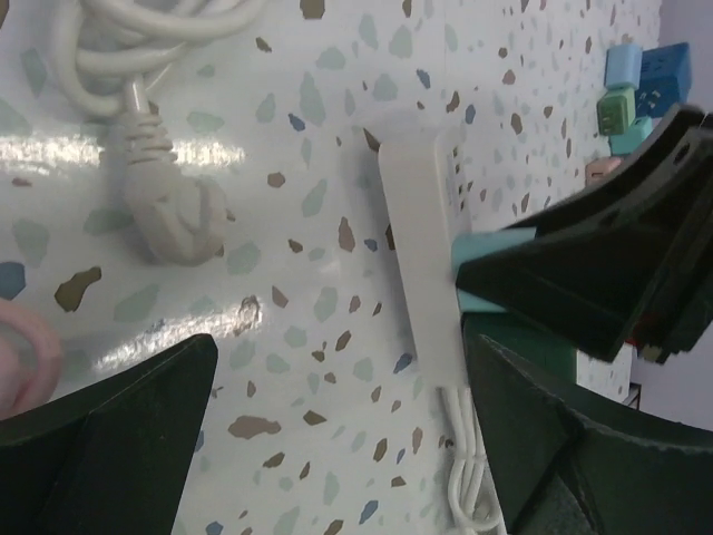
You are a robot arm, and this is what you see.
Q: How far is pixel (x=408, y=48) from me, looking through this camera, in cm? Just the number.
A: 27
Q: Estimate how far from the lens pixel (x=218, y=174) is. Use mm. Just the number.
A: 196
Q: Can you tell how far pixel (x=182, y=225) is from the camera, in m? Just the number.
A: 0.16
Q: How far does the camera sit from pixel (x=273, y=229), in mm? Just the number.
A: 219
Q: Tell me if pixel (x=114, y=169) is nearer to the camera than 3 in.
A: nope
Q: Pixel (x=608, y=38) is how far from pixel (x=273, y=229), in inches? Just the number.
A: 19
